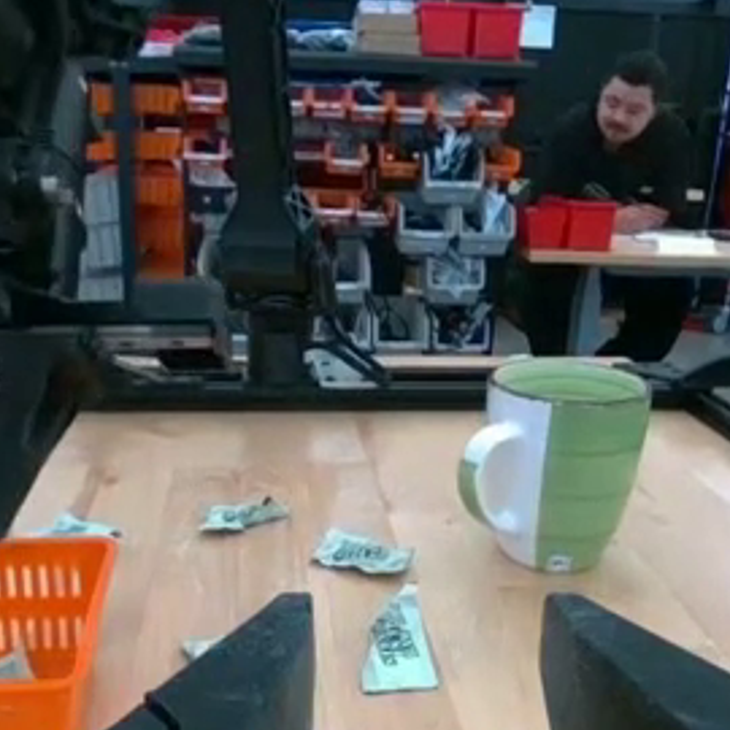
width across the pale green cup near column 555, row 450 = 9 cm
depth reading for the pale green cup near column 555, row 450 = 45 cm
